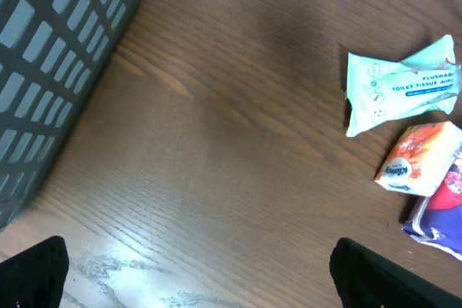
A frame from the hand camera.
<question>Give the two-axis move, ignoring depth, that centers the gripper on the grey basket at (x=16, y=52). Roughly is fine. Don't use digits.</question>
<answer>left eleven centimetres; up five centimetres</answer>
<question>tcp to the orange-and-white packet at (x=421, y=157) along the approach axis, how far
Roughly is fine. Don't use digits.</question>
<answer>seventeen centimetres</answer>
<question>Should the hand be moved left or right to match up with the orange-and-white packet at (x=421, y=157)?</question>
<answer>right</answer>
<question>What is the distance between the camera and the grey basket at (x=16, y=52)? Roughly is fine. Don't use digits.</question>
<answer>sixteen centimetres</answer>
